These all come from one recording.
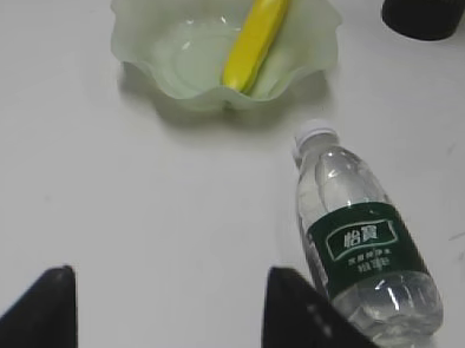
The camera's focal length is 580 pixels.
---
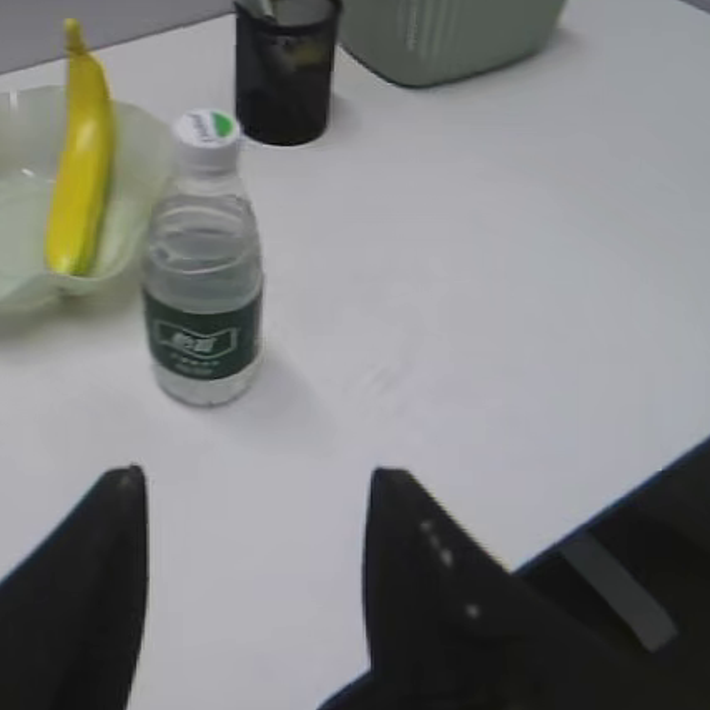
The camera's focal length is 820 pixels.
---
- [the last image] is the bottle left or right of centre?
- left
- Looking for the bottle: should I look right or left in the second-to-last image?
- right
